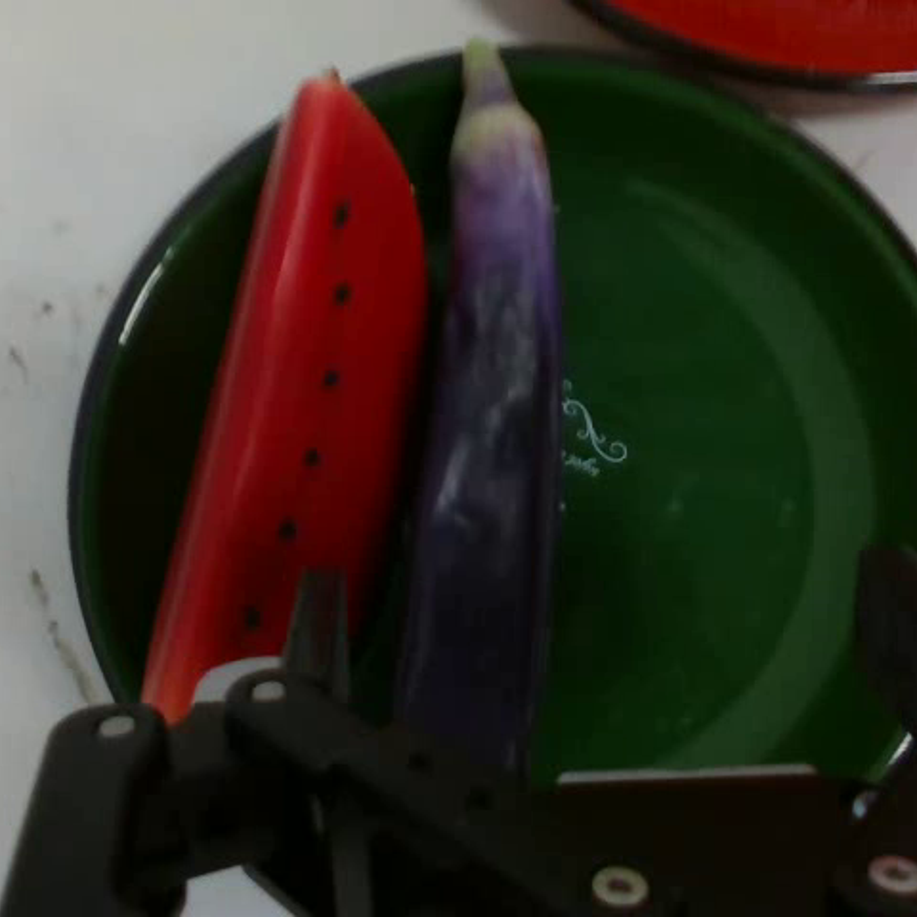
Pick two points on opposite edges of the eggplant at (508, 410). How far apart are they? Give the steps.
True size ≈ 2.8 cm
Edges: (435, 403), (559, 416)
Size in the image = √((559 - 435)² + (416 - 403)²) = 125 px
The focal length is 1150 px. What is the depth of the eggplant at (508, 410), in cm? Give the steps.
Depth = focal length · true size / size in the image = 1150 · 2.8 / 125 = 25.8 cm
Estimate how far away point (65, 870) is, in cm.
10.3
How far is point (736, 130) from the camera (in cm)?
28.1
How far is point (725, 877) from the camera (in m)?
0.102
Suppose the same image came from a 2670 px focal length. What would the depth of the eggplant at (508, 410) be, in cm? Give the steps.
Depth = focal length · true size / size in the image = 2670 · 2.8 / 125 = 59.8 cm
